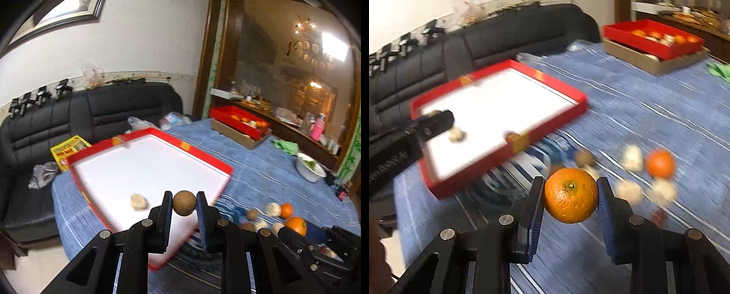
Input: Compute the depth of point (491, 112) in camera coordinates. A rough figure will do. Answer in a sentence.
Output: Seen from the camera, point (491, 112) lies at a depth of 331 mm.
Input: Compute the depth of point (699, 190) in camera coordinates. A rough figure will do. Answer in a sentence.
Output: Seen from the camera, point (699, 190) lies at a depth of 172 mm.
Input: Compute the depth of the brown fruit at pixel (583, 157) in camera coordinates. A rough figure will do. Answer in a sentence.
Output: Seen from the camera, the brown fruit at pixel (583, 157) lies at a depth of 218 mm.
Input: Compute the depth of point (601, 21) in camera coordinates. A rough figure will do. Answer in a sentence.
Output: Seen from the camera, point (601, 21) lies at a depth of 1367 mm.
